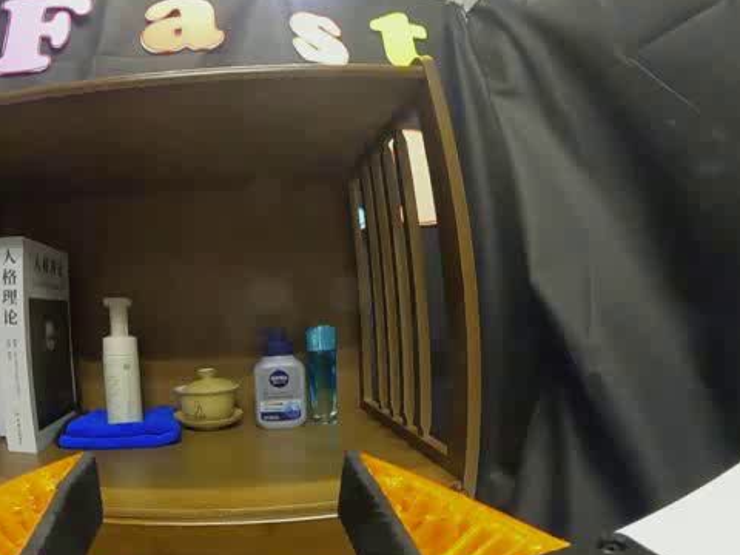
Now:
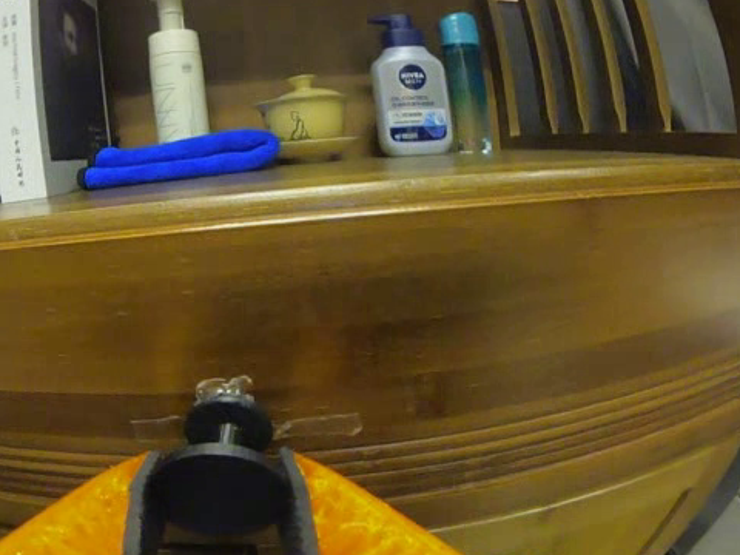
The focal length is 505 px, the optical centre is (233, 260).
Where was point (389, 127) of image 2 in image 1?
[260, 411]
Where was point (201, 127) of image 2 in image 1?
[135, 405]
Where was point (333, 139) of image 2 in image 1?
[222, 420]
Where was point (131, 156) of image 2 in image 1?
[89, 430]
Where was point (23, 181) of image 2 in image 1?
[21, 441]
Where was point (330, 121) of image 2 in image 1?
[221, 407]
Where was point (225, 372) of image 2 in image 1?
out of view
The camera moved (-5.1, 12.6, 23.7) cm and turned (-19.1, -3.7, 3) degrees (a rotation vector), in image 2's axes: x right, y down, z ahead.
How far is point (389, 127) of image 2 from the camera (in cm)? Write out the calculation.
Match in image 1: (260, 411)
Lens distortion: too large to triangulate
Estimated depth ≈ 38.5 cm
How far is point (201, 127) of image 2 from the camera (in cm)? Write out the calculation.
Match in image 1: (135, 405)
Lens distortion: too large to triangulate
Estimated depth ≈ 39.1 cm
